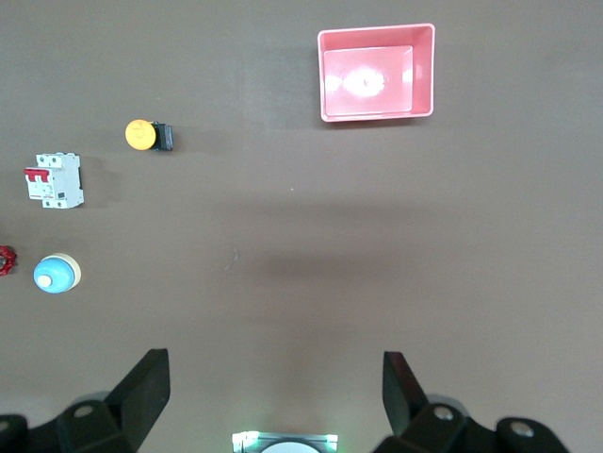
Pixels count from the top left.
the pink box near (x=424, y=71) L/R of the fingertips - Right
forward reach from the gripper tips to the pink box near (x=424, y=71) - 343 mm
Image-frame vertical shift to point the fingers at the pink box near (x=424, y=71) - Up
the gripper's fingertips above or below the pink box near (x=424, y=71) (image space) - Below
